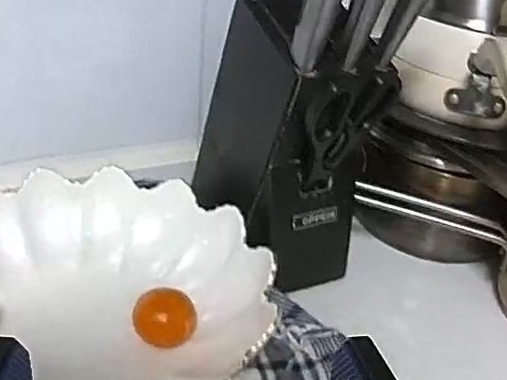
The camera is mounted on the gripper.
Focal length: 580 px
Operator: Which half of the photo should I crop off to remove the part of the white scalloped bowl seen at column 80, row 286, left or right?
Robot: left
Operator: Suppose the white scalloped bowl seen at column 80, row 286 gets nudged to the right in the picture; would it end up more centred?
Robot: yes
Operator: Sorting by position in the frame with the lowest in the image listed first, which of the black knife block seen at column 286, row 146 or the small orange seen at column 164, row 316 comes first?
Robot: the small orange
Operator: Suppose the image is mirrored top-to-bottom; is the small orange seen at column 164, row 316 then positioned lower in it than the black knife block seen at column 286, row 146?
Robot: no
Operator: Does the small orange seen at column 164, row 316 come after or before the image centre in a right-to-left scan?
Robot: after
